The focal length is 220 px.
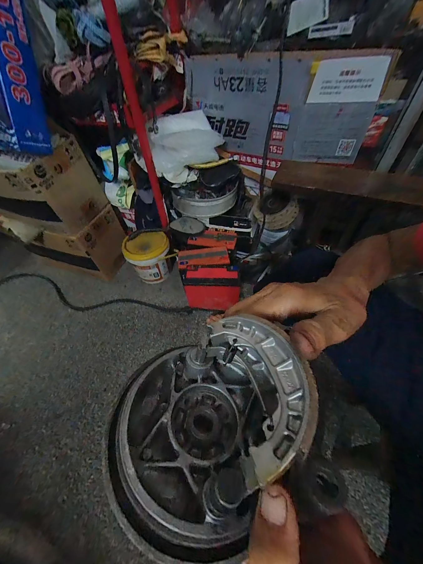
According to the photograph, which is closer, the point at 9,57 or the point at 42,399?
the point at 9,57

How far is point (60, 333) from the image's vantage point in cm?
81.3

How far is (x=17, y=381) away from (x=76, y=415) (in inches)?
10.18

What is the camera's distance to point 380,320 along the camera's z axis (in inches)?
18.25

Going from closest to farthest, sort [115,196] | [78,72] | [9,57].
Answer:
[9,57] < [78,72] < [115,196]

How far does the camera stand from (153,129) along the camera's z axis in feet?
2.129

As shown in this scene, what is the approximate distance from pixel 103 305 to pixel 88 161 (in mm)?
525

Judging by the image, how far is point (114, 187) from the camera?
832 mm

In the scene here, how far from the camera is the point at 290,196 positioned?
31.24 inches

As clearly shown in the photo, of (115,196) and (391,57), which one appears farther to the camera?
(115,196)

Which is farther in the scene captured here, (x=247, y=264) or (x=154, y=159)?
(x=247, y=264)

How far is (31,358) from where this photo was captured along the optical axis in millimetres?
756

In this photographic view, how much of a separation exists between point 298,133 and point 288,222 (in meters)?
0.284

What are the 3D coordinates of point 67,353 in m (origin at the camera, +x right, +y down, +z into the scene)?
(-0.500, 0.250, 0.756)

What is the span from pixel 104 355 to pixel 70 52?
2.949 ft

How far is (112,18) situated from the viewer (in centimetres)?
47.6

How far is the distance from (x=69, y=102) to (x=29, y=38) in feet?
0.435

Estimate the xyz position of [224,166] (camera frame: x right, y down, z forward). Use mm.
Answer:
(45, -409, 773)

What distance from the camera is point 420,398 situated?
0.387m

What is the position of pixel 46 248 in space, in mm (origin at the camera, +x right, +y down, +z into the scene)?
(-675, -138, 889)

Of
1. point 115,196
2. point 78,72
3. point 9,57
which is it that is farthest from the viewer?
point 115,196

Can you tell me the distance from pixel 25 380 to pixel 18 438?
0.170 meters

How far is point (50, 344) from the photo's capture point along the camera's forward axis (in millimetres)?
786
